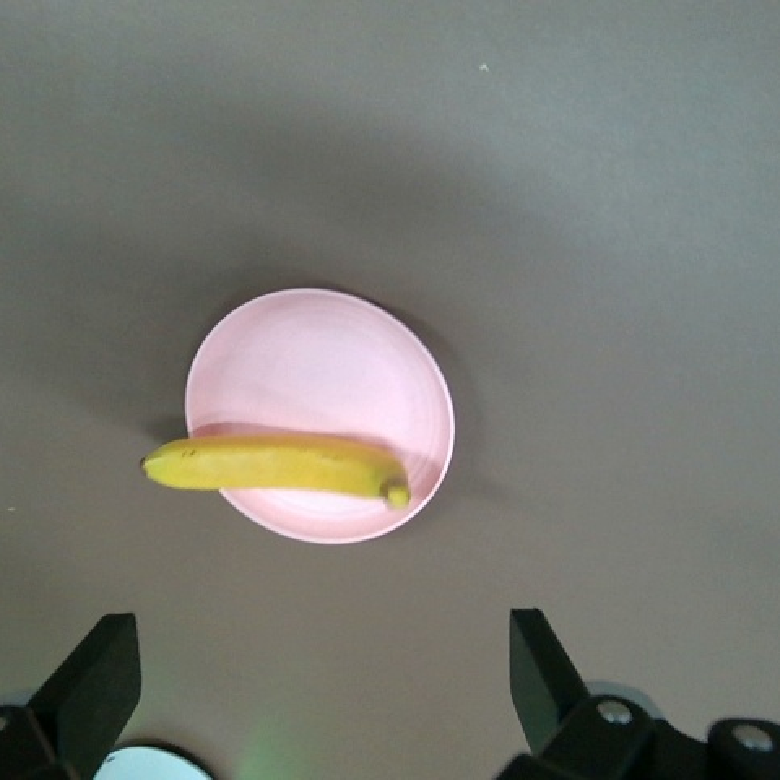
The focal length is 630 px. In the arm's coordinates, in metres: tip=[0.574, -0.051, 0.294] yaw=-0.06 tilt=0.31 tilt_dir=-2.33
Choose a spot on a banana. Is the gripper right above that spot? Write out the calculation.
Banana: pixel (299, 462)
Going straight down, the gripper lands at: (430, 335)
Gap right in the picture: about -0.085 m
Gap up in the picture: about -0.083 m
Picture right, in the arm's axes = (cos(yaw), sin(yaw)) = (cos(-0.06), sin(-0.06)) = (0.998, -0.060)
Picture up, in the arm's axes = (-sin(yaw), cos(yaw)) = (0.060, 0.998)
Move = gap right * picture right + gap up * picture up = -0.085 * (0.998, -0.060) + (-0.083) * (0.060, 0.998) = (-0.090, -0.078) m
Target = tip + move = (0.574, -0.051) + (-0.090, -0.078) = (0.484, -0.129) m
Distance to move = sqrt((-0.090)^2 + (-0.078)^2) = 0.119 m
Lined up (within 0.02 m)? 0.119 >= 0.02, so no
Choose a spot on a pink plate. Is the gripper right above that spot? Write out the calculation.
Pink plate: pixel (309, 361)
Going straight down, the gripper lands at: (430, 335)
Gap right in the picture: about -0.085 m
Gap up in the picture: about -0.020 m
Picture right, in the arm's axes = (cos(yaw), sin(yaw)) = (cos(-0.06), sin(-0.06)) = (0.998, -0.060)
Picture up, in the arm's axes = (-sin(yaw), cos(yaw)) = (0.060, 0.998)
Move = gap right * picture right + gap up * picture up = -0.085 * (0.998, -0.060) + (-0.020) * (0.060, 0.998) = (-0.086, -0.015) m
Target = tip + move = (0.574, -0.051) + (-0.086, -0.015) = (0.488, -0.066) m
Distance to move = sqrt((-0.086)^2 + (-0.015)^2) = 0.087 m
Lined up (within 0.02 m)? 0.087 >= 0.02, so no
